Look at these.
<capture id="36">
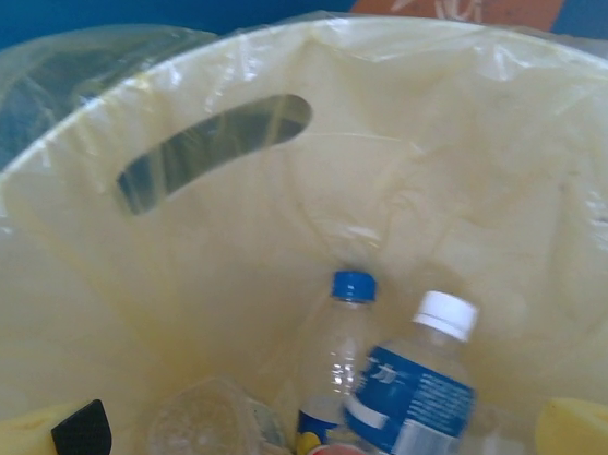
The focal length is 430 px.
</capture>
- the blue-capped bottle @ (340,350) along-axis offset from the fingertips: 158 millimeters
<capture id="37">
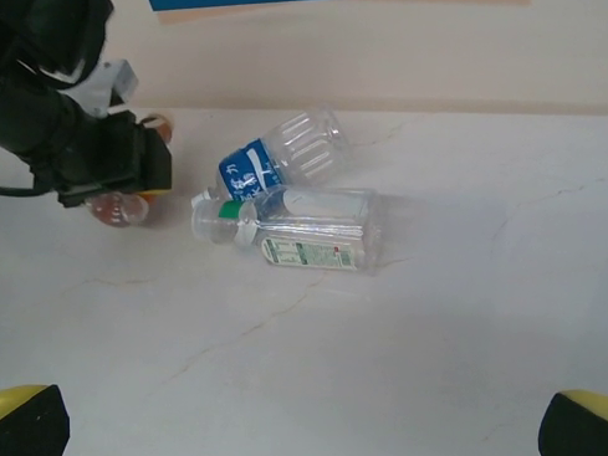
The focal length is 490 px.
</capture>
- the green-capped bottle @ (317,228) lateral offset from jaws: 13 millimeters right
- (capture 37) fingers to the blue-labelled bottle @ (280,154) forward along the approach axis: 361 millimeters
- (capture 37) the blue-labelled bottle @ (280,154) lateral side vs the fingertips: left
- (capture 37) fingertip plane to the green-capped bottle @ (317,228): 275 millimeters
